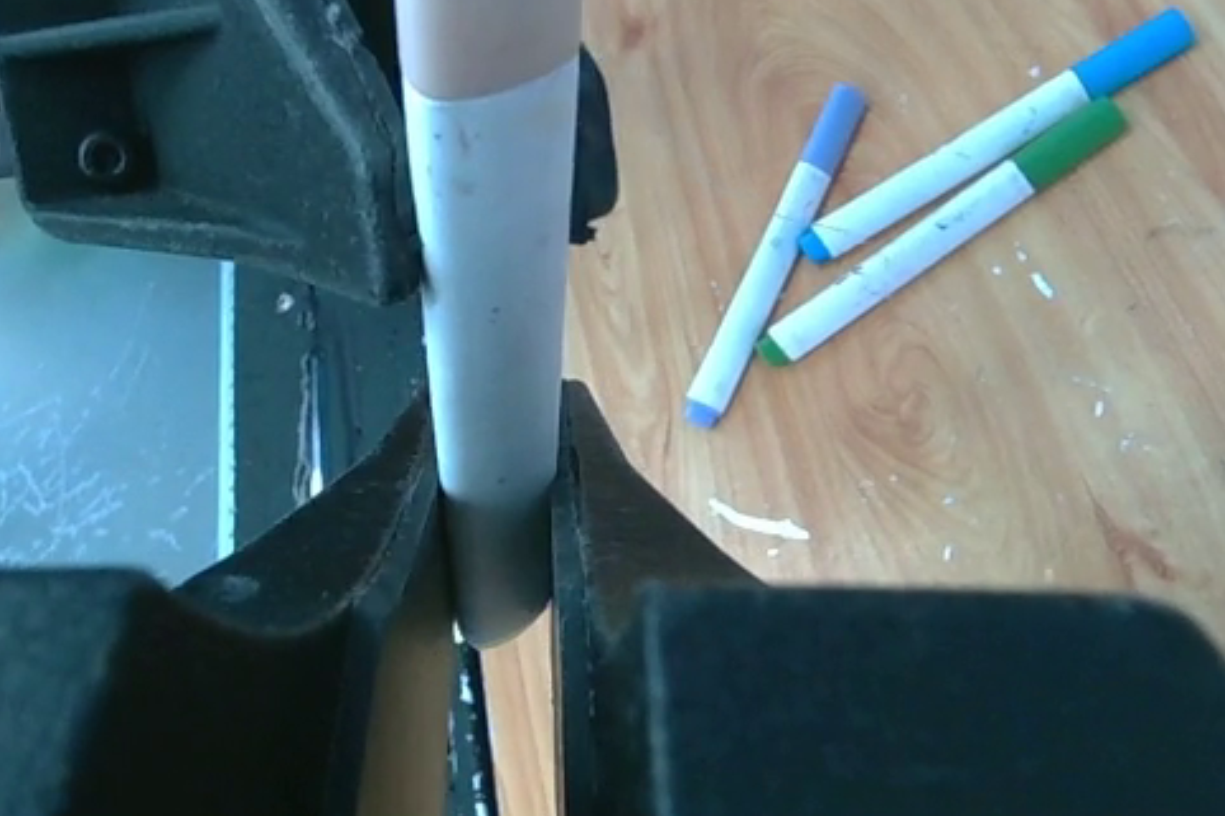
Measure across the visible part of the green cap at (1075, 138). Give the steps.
Real size ≈ 3.0 cm
Endpoints: (1024, 174), (1116, 110)
Size in pixels = √((1116 - 1024)² + (174 - 110)²) = 112 px
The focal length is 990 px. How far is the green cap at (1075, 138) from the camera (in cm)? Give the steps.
Distance = focal length × real size / size in pixels = 990 × 3.0 / 112 = 26.5 cm
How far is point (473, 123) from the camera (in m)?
0.067
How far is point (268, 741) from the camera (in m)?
0.051
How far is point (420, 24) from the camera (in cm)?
6.3
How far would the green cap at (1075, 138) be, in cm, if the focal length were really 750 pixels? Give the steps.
Distance = focal length × real size / size in pixels = 750 × 3.0 / 112 = 20.1 cm
